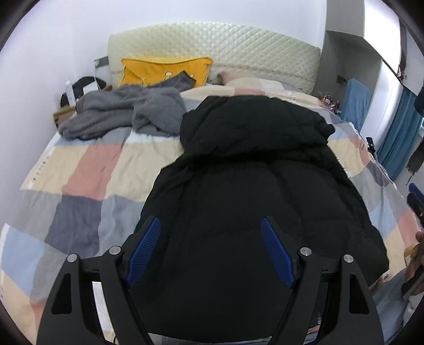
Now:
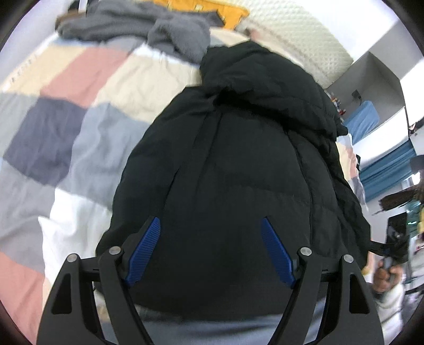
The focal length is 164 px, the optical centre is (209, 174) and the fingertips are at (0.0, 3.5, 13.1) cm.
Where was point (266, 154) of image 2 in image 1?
[242, 197]
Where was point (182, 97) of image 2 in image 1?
[160, 179]
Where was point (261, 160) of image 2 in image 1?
[237, 205]
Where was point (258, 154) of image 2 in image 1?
[234, 201]
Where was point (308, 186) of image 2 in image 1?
[295, 208]
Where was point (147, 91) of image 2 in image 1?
[143, 177]
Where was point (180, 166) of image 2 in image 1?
[169, 233]
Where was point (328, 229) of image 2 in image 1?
[330, 238]
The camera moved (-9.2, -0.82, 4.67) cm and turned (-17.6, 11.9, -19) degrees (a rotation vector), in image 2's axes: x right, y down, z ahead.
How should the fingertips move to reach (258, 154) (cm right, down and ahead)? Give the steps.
In image 1: (234, 201)
Lens distortion: small
Corrected for the turn = (234, 201) rotated by (17.6, -11.9, 19) degrees = (198, 152)
Disparity in x = 198 - 258 = -60 px
Pixels from centre = 198 - 209 = -11 px
Depth = (focal length * move right - pixels from centre * move ahead) / disparity = (164 * (-9.2) - (-11) * 4.67) / (-60) = (-1508.8 - (-51.37)) / (-60) = -1457.43 / (-60) = 24.3 cm
Right of the camera ~ 7.4 cm
Down from the camera ~ -3.1 cm
From the fingertips = (right, down, depth) - fingertips = (7.4, -3.1, 24.3) - (0.0, 3.5, 13.1) = (7.4, -6.6, 11.2) cm
Would closing now pinch that exact spot? no
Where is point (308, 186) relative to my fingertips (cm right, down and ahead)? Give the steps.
In image 1: (295, 208)
Lens distortion: too large to triangulate
Depth ~ 24.8 cm
Right of the camera ~ 17.3 cm
Down from the camera ~ 2.2 cm
From the fingertips = (right, down, depth) - fingertips = (17.3, 2.2, 24.8) - (0.0, 3.5, 13.1) = (17.3, -1.3, 11.7) cm
Would closing now pinch that exact spot? no
